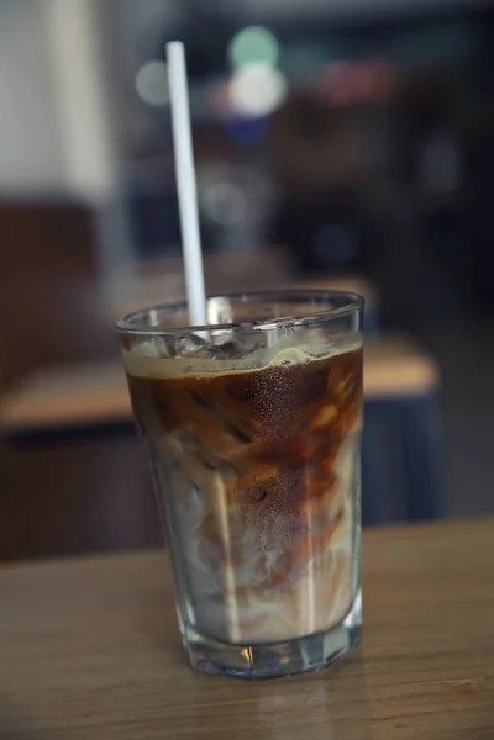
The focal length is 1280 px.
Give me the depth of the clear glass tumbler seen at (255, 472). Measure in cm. 43.3 cm
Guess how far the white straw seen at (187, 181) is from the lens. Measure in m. 0.458 m
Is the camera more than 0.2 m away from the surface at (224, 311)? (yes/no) yes
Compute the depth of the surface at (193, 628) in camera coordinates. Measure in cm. 45.2 cm
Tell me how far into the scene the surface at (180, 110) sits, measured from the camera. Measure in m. 0.453 m
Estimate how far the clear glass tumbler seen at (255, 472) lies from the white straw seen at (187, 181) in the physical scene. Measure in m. 0.108 m
